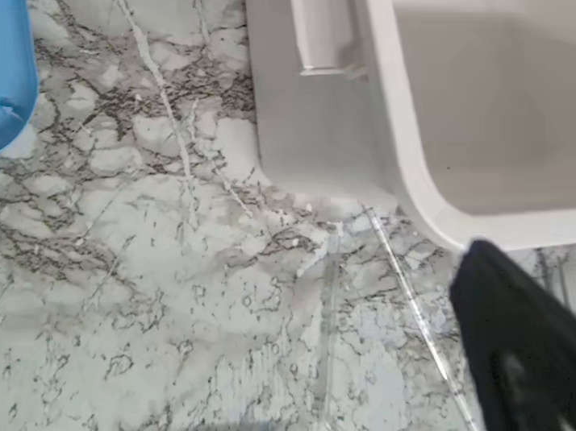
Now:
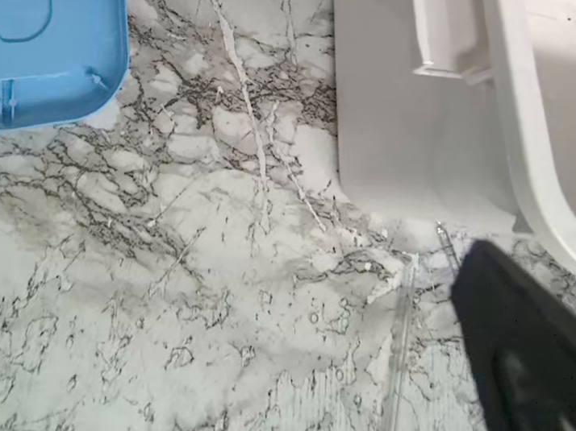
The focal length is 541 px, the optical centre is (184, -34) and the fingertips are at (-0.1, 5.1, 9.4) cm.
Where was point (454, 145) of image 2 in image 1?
[346, 132]
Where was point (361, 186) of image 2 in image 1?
[282, 169]
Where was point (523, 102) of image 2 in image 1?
[391, 96]
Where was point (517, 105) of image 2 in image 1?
[387, 99]
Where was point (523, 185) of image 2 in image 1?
[395, 174]
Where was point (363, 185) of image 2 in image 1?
[284, 168]
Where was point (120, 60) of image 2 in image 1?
[31, 85]
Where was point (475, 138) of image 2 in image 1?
[360, 128]
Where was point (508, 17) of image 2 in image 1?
[376, 15]
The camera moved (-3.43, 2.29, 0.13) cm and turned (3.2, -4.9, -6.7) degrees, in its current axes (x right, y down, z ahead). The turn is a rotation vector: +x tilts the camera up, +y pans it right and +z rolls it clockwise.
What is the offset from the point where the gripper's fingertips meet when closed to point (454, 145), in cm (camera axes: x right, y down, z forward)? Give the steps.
Match in image 1: (346, 132)
Lens distortion: small
With the camera's turn undone = (346, 132) rotated by (-3.2, 4.9, 6.7) degrees = (378, 193)
Shift in x = 378 - 454 = -76 px
Pixels from centre = 378 - 184 = 194 px
Depth = (focal length * move right - pixels from centre * move ahead) / shift = (541 * (-3.43) - 194 * 0.13) / (-76) = (-1855.63 - 25.22) / (-76) = -1880.85 / (-76) = 24.7 cm
Right of the camera ~ 12.2 cm
Down from the camera ~ 7.5 cm
From the fingertips = (right, down, depth) - fingertips = (12.2, 7.5, 24.7) - (-0.1, 5.1, 9.4) = (12.3, 2.4, 15.3) cm
Is that point where the fingertips would close? no
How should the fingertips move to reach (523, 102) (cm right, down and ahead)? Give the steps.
Match in image 1: (391, 96)
Lens distortion: small
With the camera's turn undone = (391, 96) rotated by (-3.2, 4.9, 6.7) degrees = (430, 161)
Shift in x = 430 - 523 = -93 px
Pixels from centre = 430 - 184 = 246 px
Depth = (focal length * move right - pixels from centre * move ahead) / shift = (541 * (-3.43) - 246 * 0.13) / (-93) = (-1855.63 - 31.98) / (-93) = -1887.61 / (-93) = 20.3 cm
Right of the camera ~ 12.7 cm
Down from the camera ~ 4.7 cm
From the fingertips = (right, down, depth) - fingertips = (12.7, 4.7, 20.3) - (-0.1, 5.1, 9.4) = (12.8, -0.4, 10.9) cm
Is that point where the fingertips would close? no
